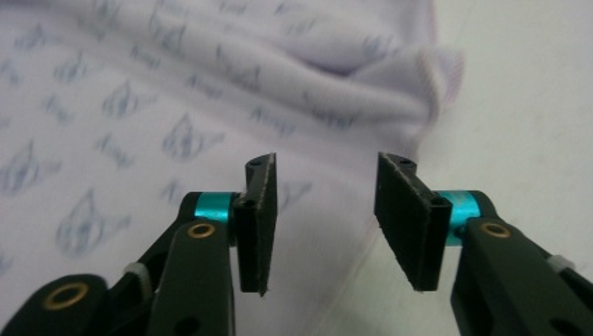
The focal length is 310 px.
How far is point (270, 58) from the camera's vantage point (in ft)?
0.654

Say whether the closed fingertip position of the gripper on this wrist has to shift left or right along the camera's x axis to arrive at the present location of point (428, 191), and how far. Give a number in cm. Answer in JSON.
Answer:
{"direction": "right", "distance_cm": 2.4}

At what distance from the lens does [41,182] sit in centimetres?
14.9

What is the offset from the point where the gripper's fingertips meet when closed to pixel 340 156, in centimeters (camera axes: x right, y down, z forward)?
(1.3, -1.2, 4.0)

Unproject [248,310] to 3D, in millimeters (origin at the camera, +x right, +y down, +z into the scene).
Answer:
(-18, 53, 113)

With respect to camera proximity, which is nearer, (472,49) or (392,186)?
(392,186)

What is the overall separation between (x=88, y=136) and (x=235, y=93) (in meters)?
0.084

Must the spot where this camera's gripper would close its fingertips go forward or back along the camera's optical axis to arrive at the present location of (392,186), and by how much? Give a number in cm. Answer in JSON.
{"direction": "back", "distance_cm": 2.4}

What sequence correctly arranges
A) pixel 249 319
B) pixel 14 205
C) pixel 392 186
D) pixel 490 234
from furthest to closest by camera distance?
1. pixel 14 205
2. pixel 249 319
3. pixel 392 186
4. pixel 490 234

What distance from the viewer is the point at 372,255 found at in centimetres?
12.3

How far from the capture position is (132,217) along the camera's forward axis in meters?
0.136

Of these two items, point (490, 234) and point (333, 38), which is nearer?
point (490, 234)

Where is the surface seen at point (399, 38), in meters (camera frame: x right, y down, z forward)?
(0.071, -0.088, 0.207)

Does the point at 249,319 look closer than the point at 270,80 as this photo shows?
Yes

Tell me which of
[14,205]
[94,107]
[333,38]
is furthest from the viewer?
[333,38]

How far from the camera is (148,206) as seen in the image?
140 mm

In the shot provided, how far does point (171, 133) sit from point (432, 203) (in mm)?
139

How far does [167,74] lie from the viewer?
0.634 ft

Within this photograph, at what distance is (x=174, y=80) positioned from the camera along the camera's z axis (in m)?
0.190

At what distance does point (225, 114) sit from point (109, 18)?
0.476ft

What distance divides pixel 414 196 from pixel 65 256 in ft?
0.459

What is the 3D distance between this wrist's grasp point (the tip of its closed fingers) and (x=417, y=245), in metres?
0.045

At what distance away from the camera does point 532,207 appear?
133 millimetres

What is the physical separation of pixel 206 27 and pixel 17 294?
18.9 cm

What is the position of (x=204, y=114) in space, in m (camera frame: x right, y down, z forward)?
(-0.052, -0.030, 0.172)

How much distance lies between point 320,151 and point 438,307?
8.3 centimetres

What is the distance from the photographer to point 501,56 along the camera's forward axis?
194 mm
